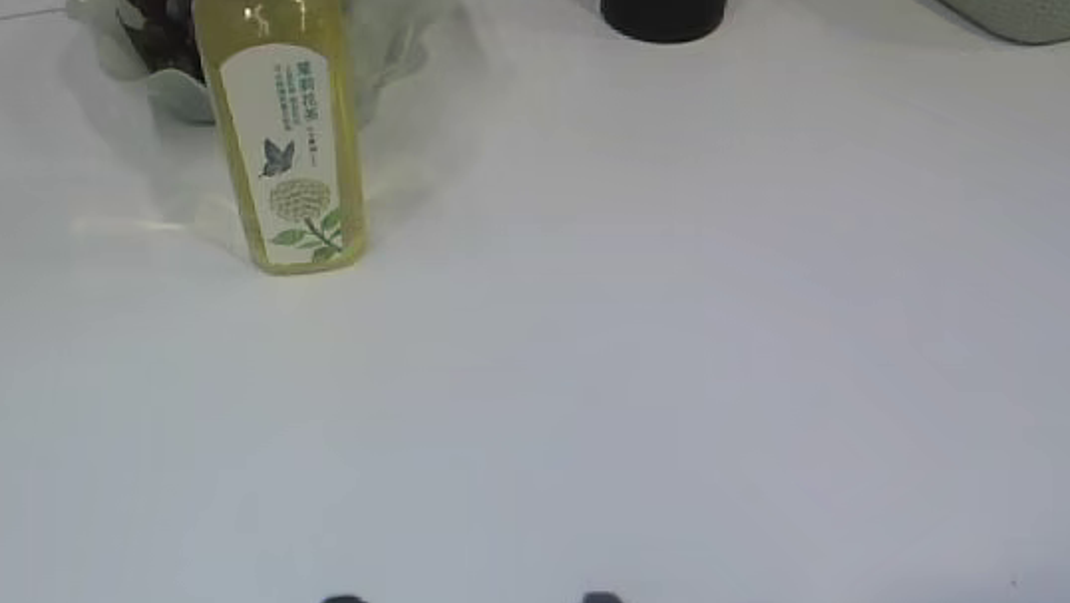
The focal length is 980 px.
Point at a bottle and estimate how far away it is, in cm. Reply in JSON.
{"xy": [271, 34], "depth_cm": 39.4}
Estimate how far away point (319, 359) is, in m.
0.460
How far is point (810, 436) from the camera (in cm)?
42.6
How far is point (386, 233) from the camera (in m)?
0.513
